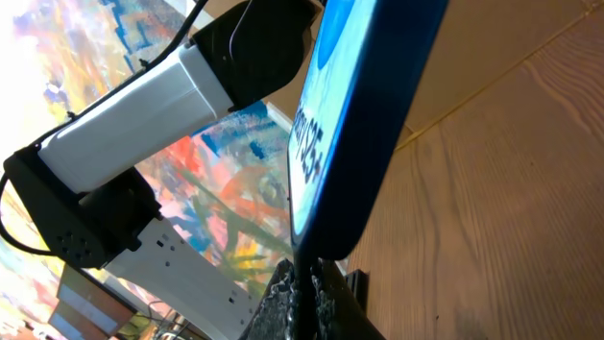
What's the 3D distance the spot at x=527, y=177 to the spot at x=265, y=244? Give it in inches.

about 37.3 inches

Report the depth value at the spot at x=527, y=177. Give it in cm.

about 43.7 centimeters

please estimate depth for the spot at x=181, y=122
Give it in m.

about 0.235 meters

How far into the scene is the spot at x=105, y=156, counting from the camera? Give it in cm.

about 25.1 centimeters

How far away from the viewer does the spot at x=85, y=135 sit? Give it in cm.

about 24.3 centimeters

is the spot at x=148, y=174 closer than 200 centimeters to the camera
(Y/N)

Y

